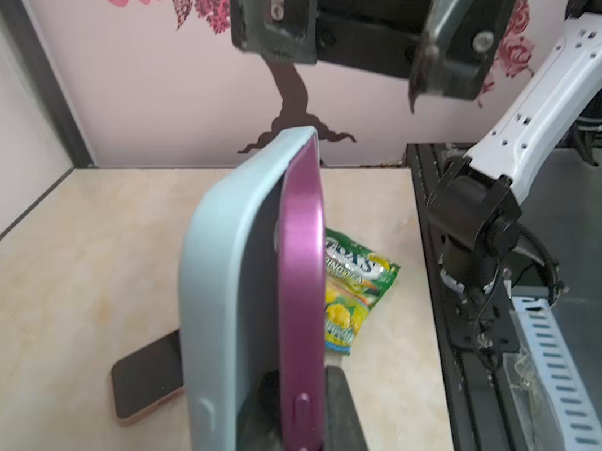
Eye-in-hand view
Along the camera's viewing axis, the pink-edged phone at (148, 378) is 436mm out.
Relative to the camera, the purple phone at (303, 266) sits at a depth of 61mm.
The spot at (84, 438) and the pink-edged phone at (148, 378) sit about 74mm from each other.
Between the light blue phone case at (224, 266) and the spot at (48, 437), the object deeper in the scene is the spot at (48, 437).
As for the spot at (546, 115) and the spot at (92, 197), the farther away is the spot at (92, 197).
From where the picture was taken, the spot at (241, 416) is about 77mm away.
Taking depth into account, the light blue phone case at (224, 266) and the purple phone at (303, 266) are 13mm apart.
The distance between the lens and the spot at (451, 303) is 464mm.
